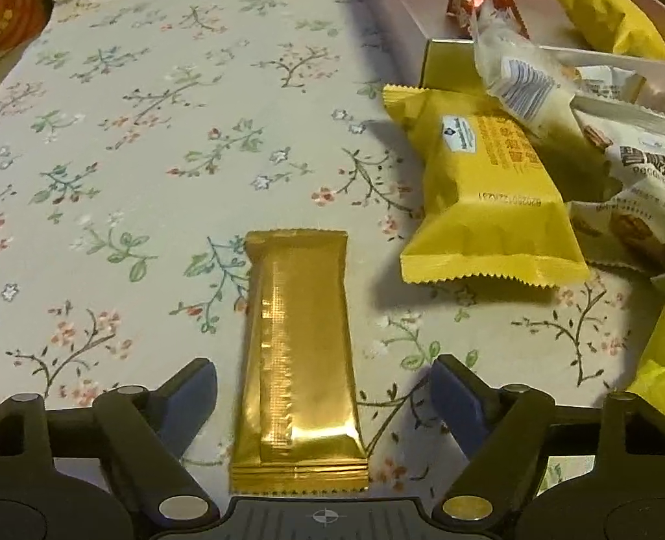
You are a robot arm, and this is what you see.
The spot at pixel column 24, row 218 lies at a distance from the gold-wrapped bar at pixel column 298, row 354 of about 16.1 centimetres.
From the lens, the gold-wrapped bar at pixel column 298, row 354 is about 15.4 centimetres away.
Between the spot at pixel column 331, row 47 and the spot at pixel column 355, row 121, the nearer to the camera turns out to be the spot at pixel column 355, row 121.
The straight-line distance between the spot at pixel column 390, row 433 and the spot at pixel column 28, row 355 is 14.2 centimetres.
